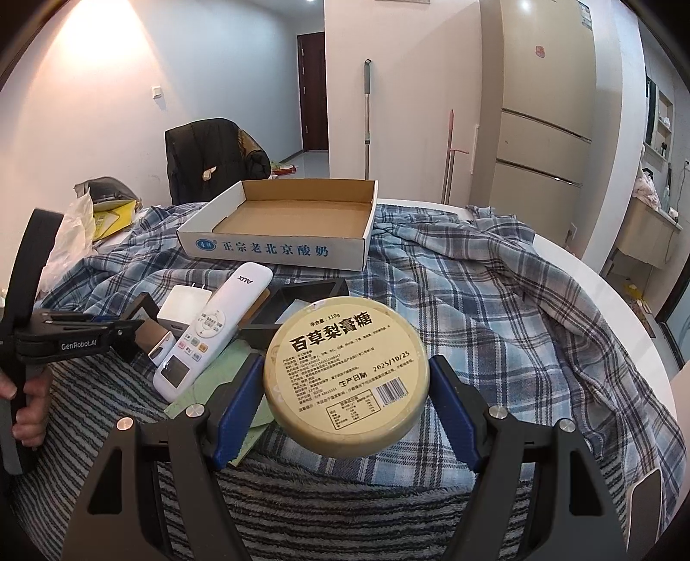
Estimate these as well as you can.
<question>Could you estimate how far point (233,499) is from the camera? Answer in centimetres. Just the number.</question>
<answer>10.3</answer>
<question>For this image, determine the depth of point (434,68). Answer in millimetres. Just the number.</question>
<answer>1080</answer>
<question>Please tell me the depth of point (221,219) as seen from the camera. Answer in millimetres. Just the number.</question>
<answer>378</answer>
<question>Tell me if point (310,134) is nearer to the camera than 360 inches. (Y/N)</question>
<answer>Y.</answer>
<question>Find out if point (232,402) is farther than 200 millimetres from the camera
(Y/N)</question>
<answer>N.</answer>
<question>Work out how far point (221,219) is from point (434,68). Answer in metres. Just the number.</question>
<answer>1.541</answer>
